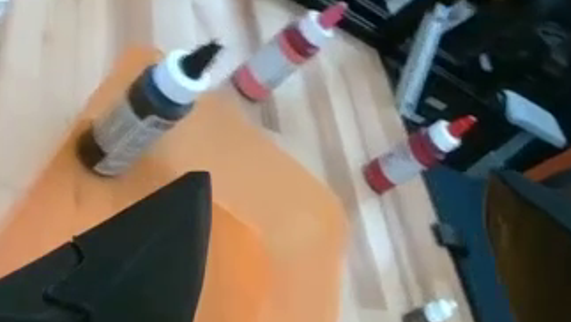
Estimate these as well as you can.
the white cap @ (181,78) left-right relation to gripper = left
the white cap @ (181,78) camera range = 31cm
